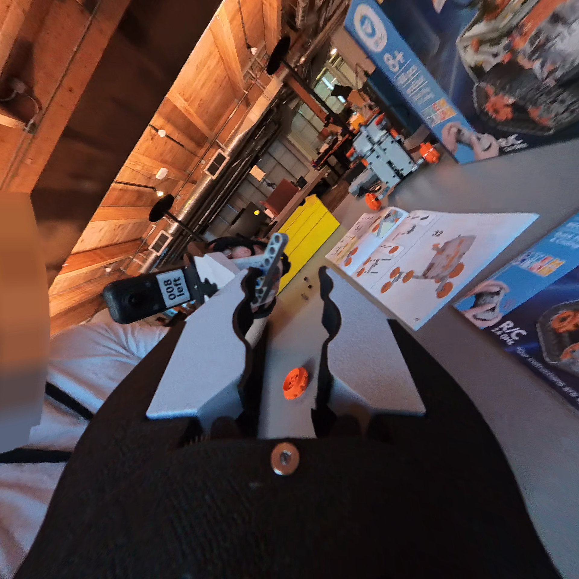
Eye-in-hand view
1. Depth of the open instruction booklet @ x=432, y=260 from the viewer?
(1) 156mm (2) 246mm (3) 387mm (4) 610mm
2
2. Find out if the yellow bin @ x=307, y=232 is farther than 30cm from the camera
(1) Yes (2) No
1
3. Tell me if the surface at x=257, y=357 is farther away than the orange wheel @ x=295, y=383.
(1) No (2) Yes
2
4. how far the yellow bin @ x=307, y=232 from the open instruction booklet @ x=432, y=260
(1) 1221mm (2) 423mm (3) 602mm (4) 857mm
2
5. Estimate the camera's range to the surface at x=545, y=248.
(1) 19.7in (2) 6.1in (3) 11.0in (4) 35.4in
2
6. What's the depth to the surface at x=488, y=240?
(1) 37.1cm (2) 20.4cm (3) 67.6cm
2
